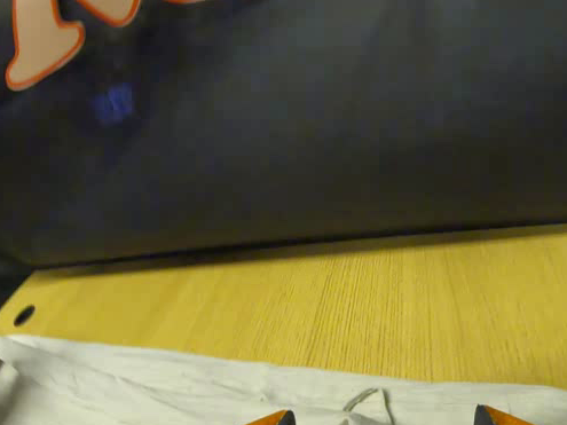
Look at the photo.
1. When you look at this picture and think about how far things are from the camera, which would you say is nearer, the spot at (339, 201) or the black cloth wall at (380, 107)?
black cloth wall at (380, 107)
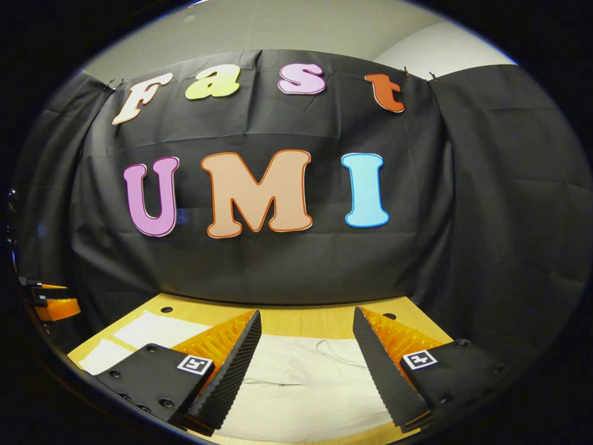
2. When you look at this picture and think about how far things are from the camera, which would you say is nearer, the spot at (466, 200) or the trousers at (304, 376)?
trousers at (304, 376)
